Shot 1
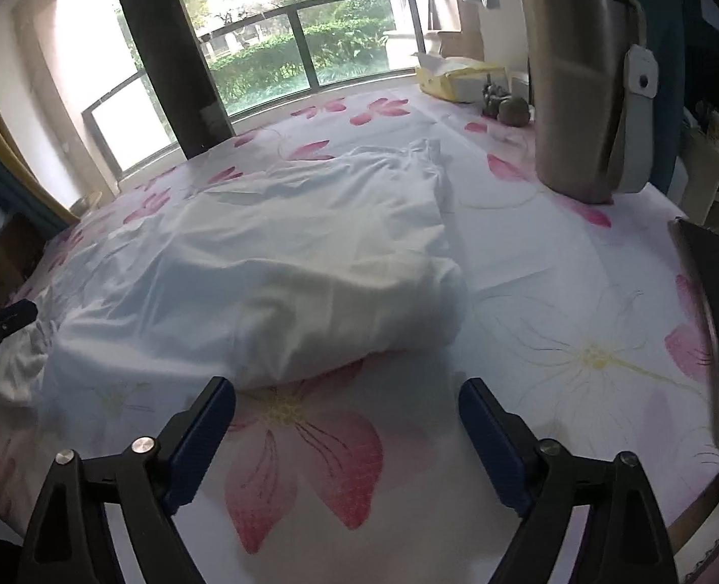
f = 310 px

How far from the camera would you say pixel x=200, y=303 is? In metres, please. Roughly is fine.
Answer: 0.16 m.
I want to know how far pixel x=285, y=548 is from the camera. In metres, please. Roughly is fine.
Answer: Roughly 0.09 m.
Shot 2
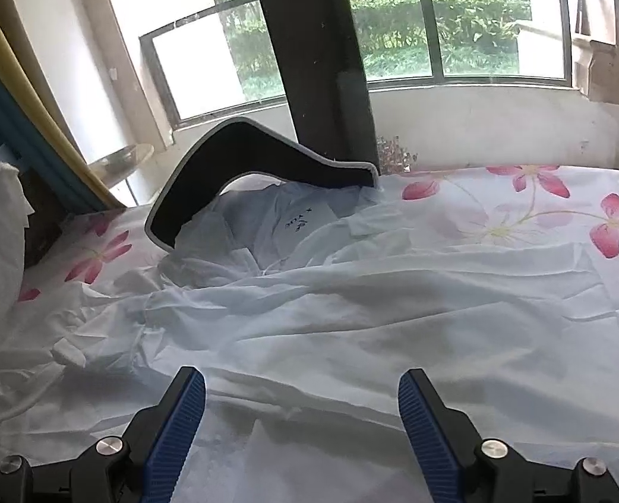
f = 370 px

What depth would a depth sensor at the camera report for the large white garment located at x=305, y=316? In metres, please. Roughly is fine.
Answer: It's about 0.25 m away.
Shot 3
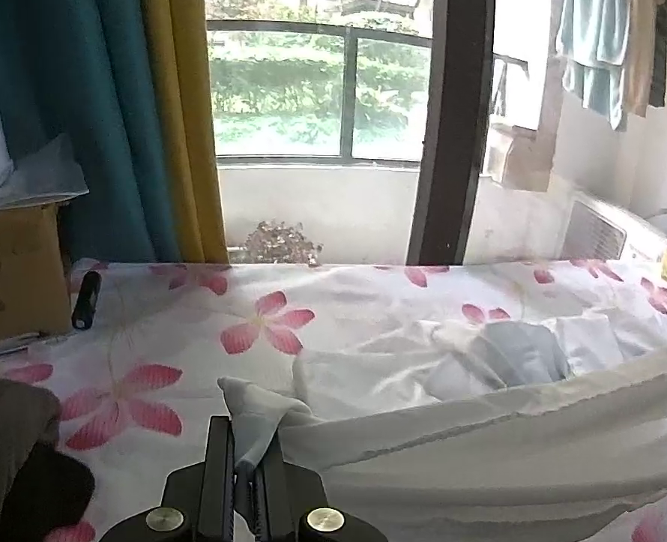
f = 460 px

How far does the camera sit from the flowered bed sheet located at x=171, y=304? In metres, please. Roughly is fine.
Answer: It's 0.44 m away.
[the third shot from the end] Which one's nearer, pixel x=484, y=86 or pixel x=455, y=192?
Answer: I'd say pixel x=455, y=192.
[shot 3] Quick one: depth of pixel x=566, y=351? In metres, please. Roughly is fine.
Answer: It's 0.41 m away.
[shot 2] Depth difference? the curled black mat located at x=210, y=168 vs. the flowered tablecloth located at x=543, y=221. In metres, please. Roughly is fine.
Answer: Approximately 0.11 m.
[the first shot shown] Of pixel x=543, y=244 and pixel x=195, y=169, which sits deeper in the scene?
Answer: Pixel x=195, y=169, I'd say.
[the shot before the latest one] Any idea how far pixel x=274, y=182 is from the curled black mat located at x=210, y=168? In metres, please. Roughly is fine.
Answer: I get 0.08 m.
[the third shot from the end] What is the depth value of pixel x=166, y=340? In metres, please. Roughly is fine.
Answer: Looks like 0.15 m.
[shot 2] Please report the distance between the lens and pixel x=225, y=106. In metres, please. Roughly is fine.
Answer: Roughly 1.93 m from the viewpoint.
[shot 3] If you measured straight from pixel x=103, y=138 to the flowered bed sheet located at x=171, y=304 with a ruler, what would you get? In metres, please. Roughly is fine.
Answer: It comes to 0.18 m.
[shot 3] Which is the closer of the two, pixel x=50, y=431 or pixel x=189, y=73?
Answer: Closer: pixel x=50, y=431
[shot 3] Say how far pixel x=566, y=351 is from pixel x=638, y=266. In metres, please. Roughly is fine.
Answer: It comes to 0.43 m.
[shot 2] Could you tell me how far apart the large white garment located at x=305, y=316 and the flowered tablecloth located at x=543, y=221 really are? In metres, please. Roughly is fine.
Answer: Just about 0.23 m.
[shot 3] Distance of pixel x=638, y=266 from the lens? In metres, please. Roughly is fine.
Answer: Looks like 0.70 m.
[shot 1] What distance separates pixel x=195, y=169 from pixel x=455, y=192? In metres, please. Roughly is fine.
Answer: It's about 0.41 m.
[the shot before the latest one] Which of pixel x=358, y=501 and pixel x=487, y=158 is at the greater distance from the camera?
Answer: The farther one is pixel x=487, y=158.
